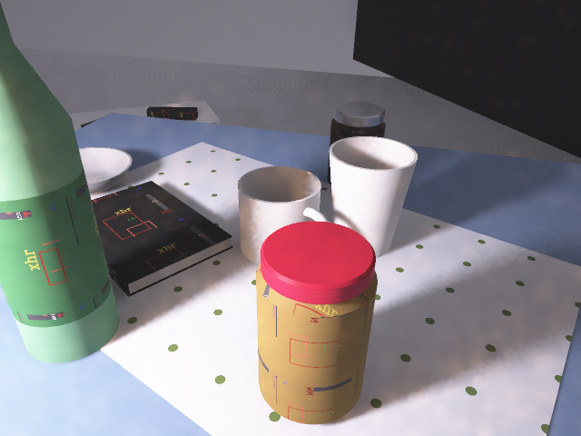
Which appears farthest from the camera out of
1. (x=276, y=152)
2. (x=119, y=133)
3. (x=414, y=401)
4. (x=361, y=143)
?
(x=119, y=133)

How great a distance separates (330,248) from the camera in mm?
288

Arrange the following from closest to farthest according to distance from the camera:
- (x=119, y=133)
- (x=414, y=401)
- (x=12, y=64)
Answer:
(x=12, y=64) < (x=414, y=401) < (x=119, y=133)

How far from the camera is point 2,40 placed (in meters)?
0.268

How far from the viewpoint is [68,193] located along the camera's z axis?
0.311 metres

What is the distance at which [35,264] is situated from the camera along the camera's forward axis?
0.315m

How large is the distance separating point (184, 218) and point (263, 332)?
10.54 inches

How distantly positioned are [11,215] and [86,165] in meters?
0.394

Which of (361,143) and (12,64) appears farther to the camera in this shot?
(361,143)

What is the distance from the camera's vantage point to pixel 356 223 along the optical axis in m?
0.467

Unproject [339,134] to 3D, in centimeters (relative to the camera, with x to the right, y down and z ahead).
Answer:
(6.4, -10.8, 58.5)

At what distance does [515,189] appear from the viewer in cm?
64.6

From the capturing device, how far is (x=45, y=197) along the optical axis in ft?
0.977

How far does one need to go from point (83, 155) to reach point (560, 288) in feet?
2.085

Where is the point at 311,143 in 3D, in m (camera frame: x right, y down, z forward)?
(0.037, -0.130, 0.783)

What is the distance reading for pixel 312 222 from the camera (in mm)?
314

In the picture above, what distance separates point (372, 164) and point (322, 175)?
0.556 feet

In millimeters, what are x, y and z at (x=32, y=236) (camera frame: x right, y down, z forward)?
(-174, 13, 304)

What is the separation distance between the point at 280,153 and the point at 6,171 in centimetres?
49.4

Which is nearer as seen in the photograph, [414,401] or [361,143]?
[414,401]

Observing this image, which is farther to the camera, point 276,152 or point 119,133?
point 119,133

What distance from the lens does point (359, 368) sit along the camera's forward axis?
0.309 m

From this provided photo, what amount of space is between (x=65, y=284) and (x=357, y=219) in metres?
0.273
